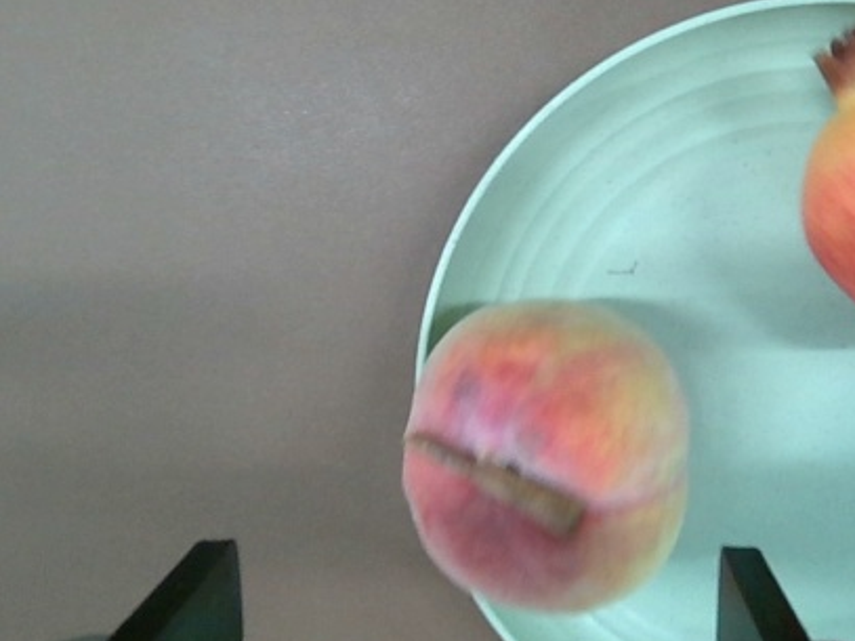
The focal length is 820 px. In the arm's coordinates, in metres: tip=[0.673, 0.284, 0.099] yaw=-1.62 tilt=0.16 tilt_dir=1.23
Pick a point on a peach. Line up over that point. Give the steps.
Peach: at (547, 431)
Spot straight below the gripper: (514, 509)
Offset right in the image ≈ 0.008 m
Offset up in the image ≈ 0.018 m
Image right, in the arm's axes = (cos(yaw), sin(yaw)) = (cos(-1.62), sin(-1.62)) = (-0.049, -0.999)
Image up, in the arm's axes = (-sin(yaw), cos(yaw)) = (0.999, -0.049)
Move = offset right × image right + offset up × image up = 0.008 × (-0.049, -0.999) + 0.018 × (0.999, -0.049) = (0.018, -0.009) m
Target = tip + move = (0.673, 0.284) + (0.018, -0.009) = (0.691, 0.275) m
Distance to move = √(0.018² + (-0.009)²) = 0.02012 m
Lined up to begin with (within 0.02 m)? 0.02012 ≥ 0.02, so no
